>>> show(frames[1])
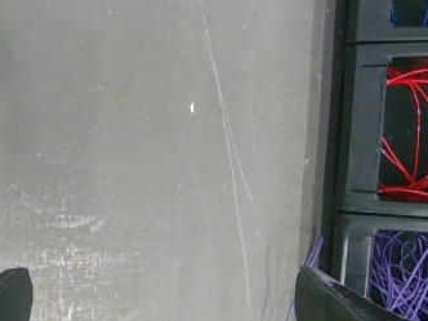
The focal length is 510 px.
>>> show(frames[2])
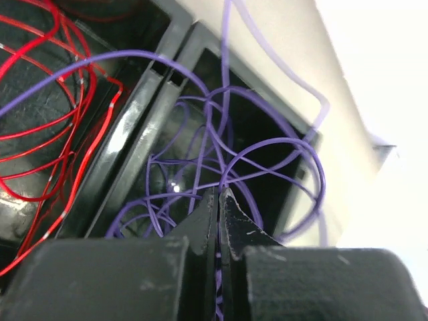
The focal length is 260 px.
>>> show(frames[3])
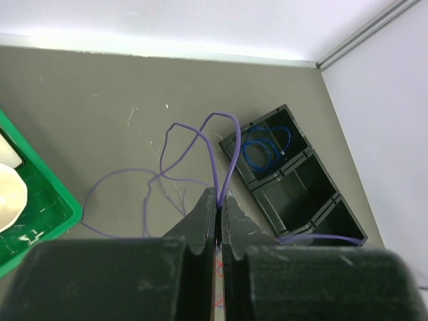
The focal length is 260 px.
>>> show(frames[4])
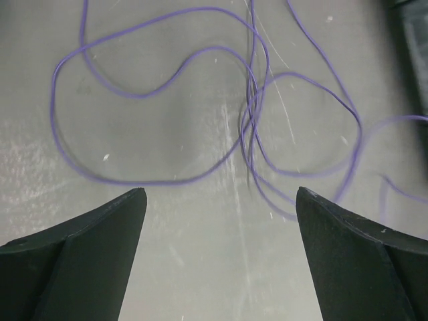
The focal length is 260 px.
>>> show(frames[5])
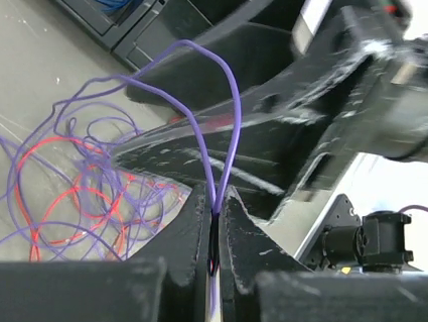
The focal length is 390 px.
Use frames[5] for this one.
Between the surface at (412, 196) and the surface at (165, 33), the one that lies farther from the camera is the surface at (412, 196).
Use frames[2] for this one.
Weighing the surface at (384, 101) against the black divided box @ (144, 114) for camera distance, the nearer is the black divided box @ (144, 114).
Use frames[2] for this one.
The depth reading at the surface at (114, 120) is 115 mm.
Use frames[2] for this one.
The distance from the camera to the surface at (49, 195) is 162 mm.
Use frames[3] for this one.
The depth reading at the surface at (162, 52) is 581 mm.
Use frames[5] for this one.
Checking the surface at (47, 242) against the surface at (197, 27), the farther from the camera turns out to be the surface at (197, 27).
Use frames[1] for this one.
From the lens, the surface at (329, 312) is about 117 mm away.
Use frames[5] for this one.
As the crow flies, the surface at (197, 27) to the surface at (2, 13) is 247 mm.
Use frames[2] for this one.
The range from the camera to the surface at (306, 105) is 305 mm.
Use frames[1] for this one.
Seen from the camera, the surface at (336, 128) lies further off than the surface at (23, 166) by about 143 mm.
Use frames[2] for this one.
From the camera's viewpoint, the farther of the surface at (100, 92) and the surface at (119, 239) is the surface at (100, 92).
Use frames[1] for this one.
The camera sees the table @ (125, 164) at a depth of 305 mm.
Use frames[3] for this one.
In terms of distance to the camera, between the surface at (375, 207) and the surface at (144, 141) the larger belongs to the surface at (375, 207).
